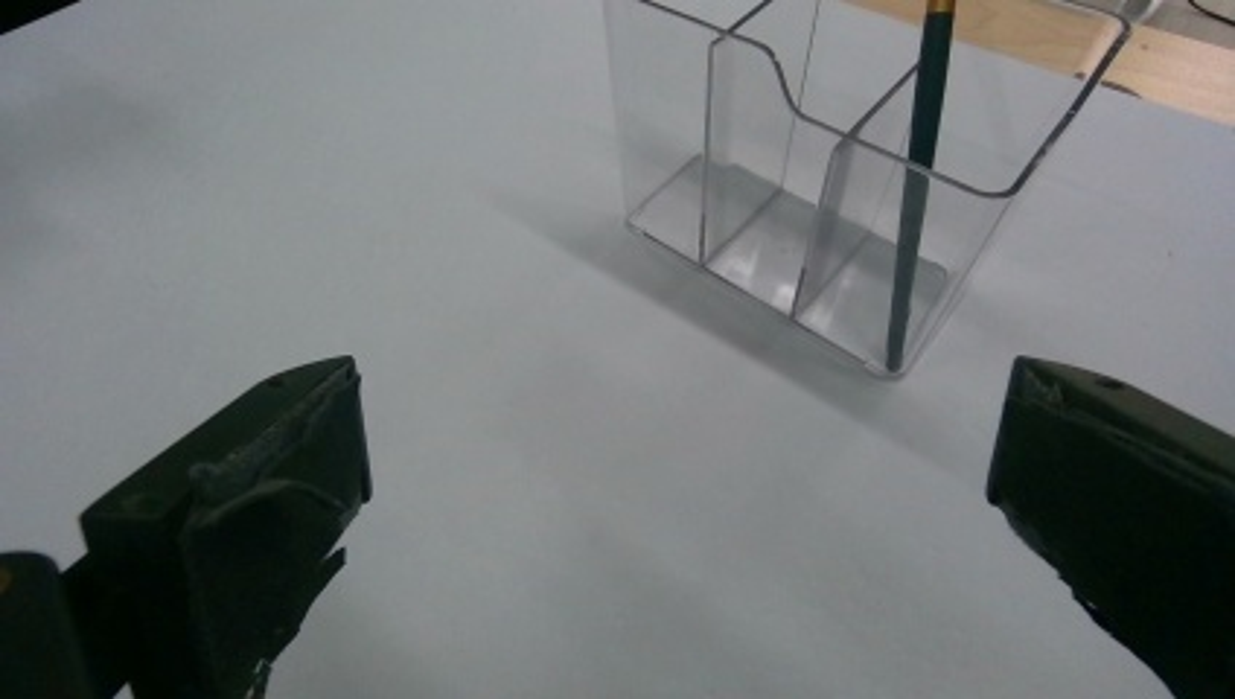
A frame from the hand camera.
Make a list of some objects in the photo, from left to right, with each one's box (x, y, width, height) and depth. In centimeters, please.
clear plastic organizer: [603, 0, 524, 376]; 18.1 cm
dark green paintbrush: [885, 0, 70, 373]; 17.8 cm

